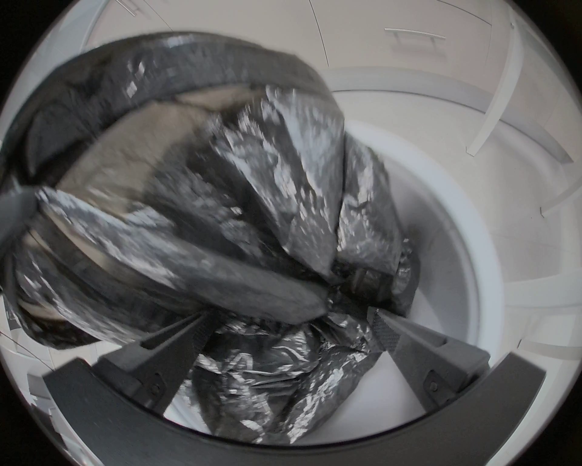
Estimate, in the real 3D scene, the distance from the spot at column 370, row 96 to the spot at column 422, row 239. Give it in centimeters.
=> 47.2 centimeters
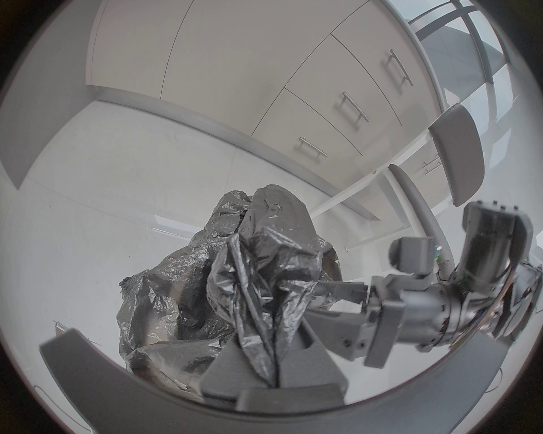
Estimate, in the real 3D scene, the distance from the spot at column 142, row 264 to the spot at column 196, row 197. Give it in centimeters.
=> 24.4 centimeters
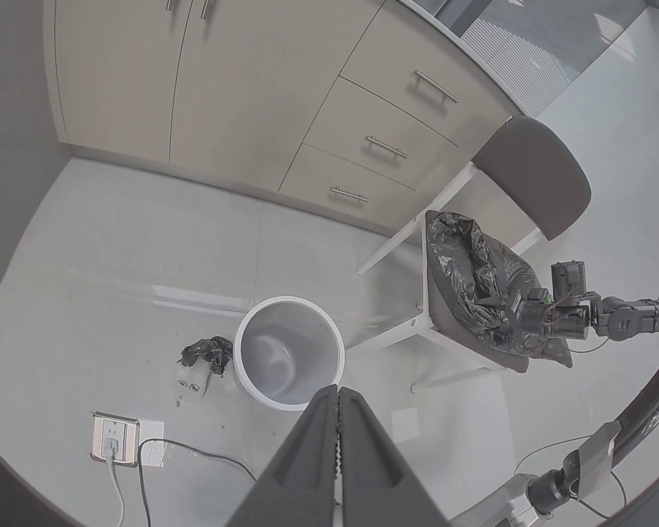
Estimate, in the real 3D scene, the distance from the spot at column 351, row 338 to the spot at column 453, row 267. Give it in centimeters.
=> 48.4 centimeters
